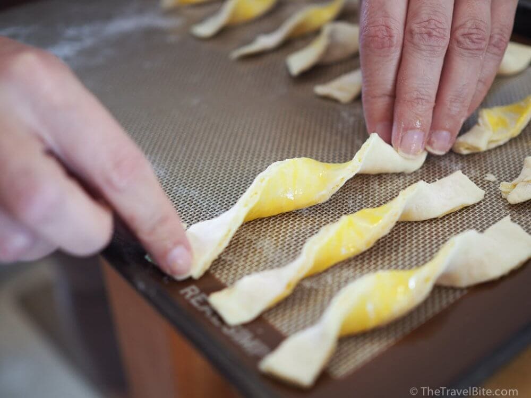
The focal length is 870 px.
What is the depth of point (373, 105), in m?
0.424
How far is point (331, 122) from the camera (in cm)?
46.6
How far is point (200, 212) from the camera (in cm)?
39.2
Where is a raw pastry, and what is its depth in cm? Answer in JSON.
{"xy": [342, 243], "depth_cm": 35.2}
